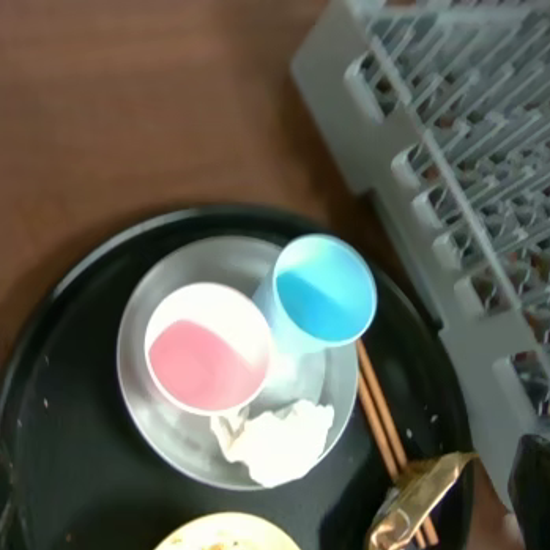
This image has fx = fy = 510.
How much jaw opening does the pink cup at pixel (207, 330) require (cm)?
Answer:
About 7.7 cm.
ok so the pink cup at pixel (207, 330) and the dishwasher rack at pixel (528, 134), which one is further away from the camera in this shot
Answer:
The dishwasher rack.
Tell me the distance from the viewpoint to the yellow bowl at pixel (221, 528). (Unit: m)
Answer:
About 0.311 m.
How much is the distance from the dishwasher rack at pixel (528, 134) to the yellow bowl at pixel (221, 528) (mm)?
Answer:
About 546 mm.
